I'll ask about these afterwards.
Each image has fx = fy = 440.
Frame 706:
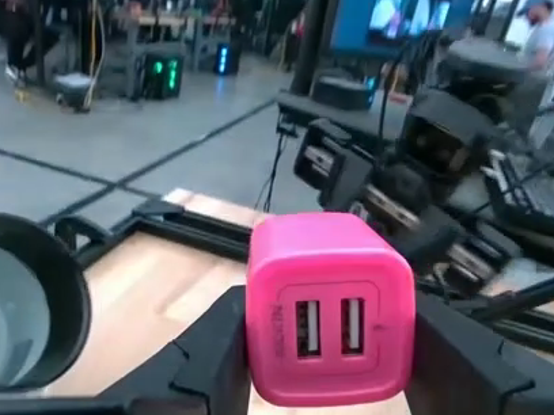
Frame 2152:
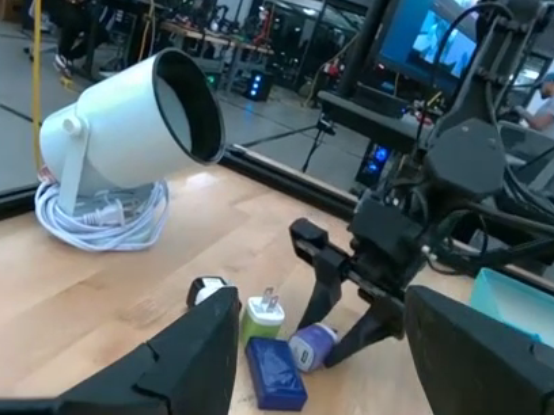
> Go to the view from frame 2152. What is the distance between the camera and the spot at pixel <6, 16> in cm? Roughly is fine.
557 cm.
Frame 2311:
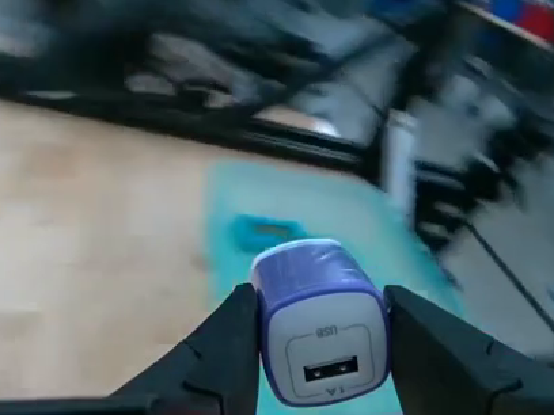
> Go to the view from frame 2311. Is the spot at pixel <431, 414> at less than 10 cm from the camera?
Yes.
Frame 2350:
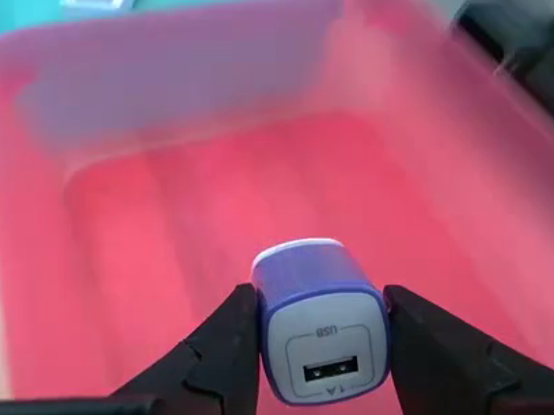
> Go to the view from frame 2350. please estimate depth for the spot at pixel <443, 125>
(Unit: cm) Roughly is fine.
21 cm.
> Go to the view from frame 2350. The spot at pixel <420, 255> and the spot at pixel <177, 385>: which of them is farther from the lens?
The spot at pixel <420, 255>.
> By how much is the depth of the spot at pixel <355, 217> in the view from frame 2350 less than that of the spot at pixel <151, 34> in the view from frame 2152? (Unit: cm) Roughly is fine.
418 cm.
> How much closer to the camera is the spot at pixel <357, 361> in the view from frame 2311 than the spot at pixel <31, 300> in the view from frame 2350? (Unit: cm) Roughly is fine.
3 cm.
